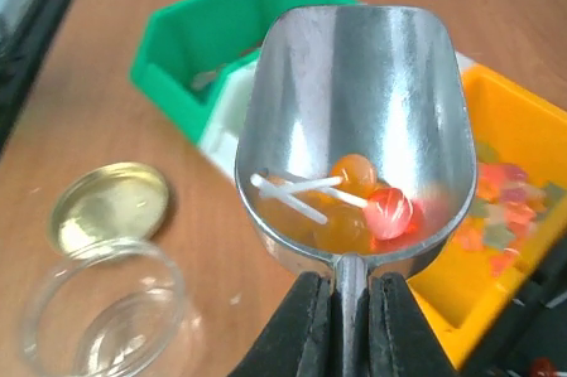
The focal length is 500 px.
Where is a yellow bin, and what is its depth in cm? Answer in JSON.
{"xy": [562, 151], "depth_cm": 34.1}
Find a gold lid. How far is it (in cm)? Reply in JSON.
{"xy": [121, 199], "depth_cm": 38.4}
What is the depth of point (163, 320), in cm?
31.7
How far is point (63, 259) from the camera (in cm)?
35.1
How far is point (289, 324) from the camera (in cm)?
6.7
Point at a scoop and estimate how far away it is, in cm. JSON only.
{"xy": [360, 80], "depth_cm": 13.3}
